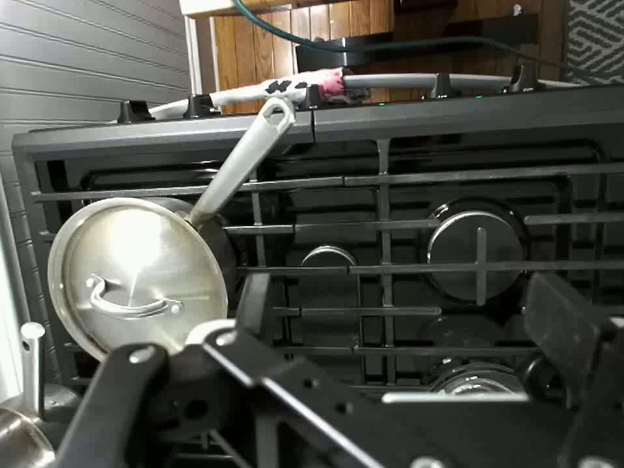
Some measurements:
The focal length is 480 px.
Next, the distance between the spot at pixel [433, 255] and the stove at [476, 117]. ~155 millimetres
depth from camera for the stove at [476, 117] ~489 millimetres
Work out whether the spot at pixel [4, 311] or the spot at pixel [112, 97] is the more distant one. the spot at pixel [112, 97]
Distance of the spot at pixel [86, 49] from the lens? ~844 millimetres
